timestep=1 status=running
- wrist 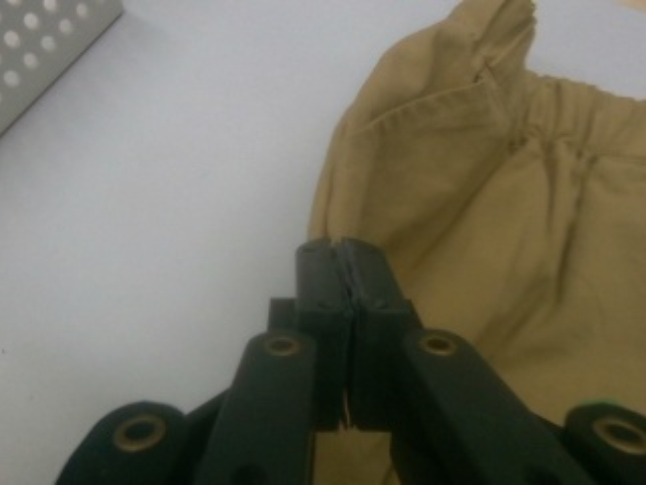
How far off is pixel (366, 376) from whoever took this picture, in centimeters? 8.0
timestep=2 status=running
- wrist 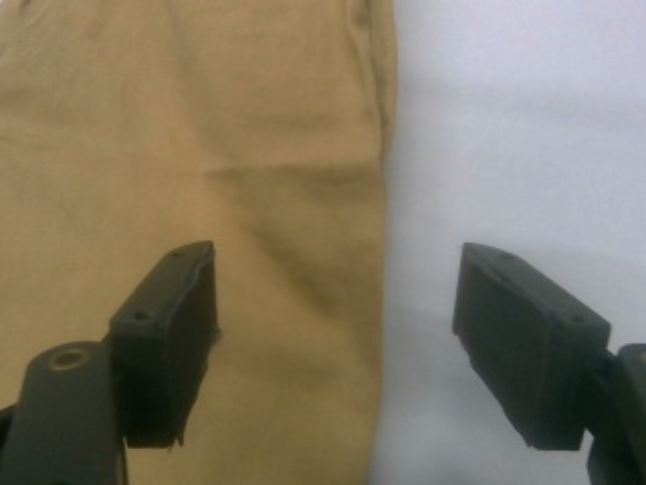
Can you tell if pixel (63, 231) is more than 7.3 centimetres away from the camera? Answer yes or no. yes
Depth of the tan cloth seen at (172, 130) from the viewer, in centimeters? 14.9
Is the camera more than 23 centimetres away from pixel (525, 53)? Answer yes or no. no
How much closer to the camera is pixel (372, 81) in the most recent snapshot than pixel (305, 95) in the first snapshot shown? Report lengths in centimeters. 11.0
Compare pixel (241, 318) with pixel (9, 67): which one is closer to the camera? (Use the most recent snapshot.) pixel (241, 318)
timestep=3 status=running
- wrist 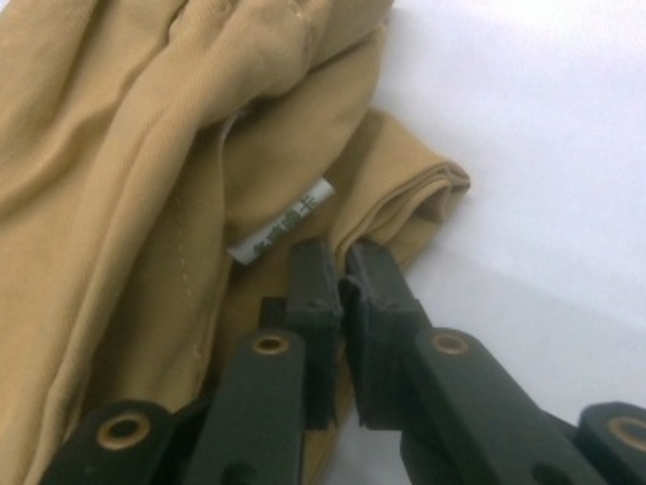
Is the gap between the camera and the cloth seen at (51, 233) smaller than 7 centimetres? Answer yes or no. no
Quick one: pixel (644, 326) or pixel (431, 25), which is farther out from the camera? pixel (431, 25)
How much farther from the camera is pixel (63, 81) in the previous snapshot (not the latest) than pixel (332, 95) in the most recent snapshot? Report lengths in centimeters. 5.9
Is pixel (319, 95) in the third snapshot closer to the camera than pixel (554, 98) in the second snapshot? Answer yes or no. yes
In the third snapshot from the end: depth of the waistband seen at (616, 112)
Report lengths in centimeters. 23.2
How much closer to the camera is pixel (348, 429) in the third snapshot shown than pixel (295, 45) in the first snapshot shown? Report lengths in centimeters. 17.5
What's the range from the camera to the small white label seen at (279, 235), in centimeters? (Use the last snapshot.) 9.9
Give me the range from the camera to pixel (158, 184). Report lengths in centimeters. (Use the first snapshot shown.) 23.5
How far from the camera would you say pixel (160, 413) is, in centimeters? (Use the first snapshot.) 5.9
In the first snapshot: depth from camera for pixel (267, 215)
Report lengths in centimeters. 22.7
